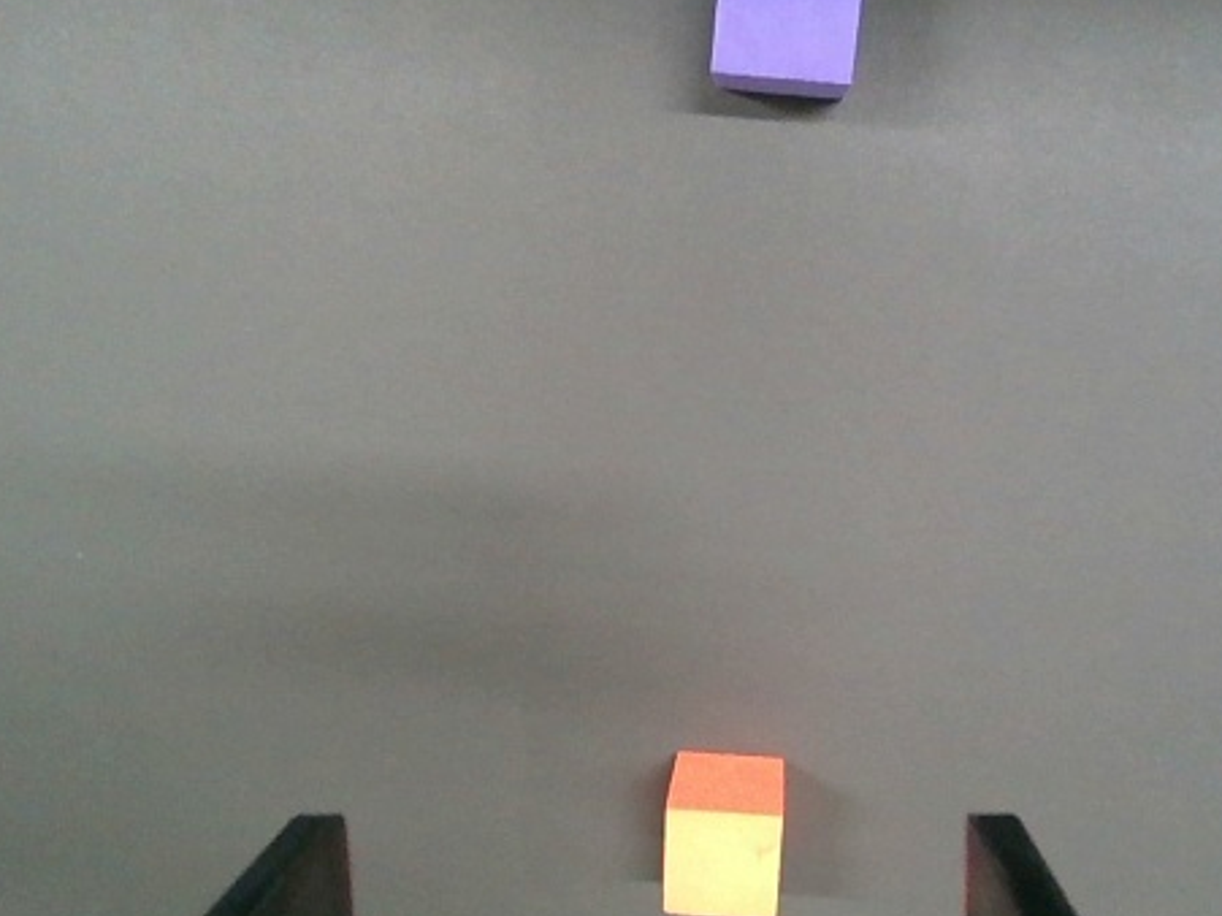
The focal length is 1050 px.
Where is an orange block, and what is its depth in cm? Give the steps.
Location: (727, 800)
Edges: (664, 832), (780, 840)
Apparent size = √((780 - 664)² + (840 - 832)²) = 116 px
Real size ≈ 6.0 cm
Depth = focal length × real size / apparent size = 1050 × 6.0 / 116 = 54.3 cm
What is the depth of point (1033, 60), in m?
0.50
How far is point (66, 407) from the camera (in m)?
0.57
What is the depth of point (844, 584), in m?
0.56
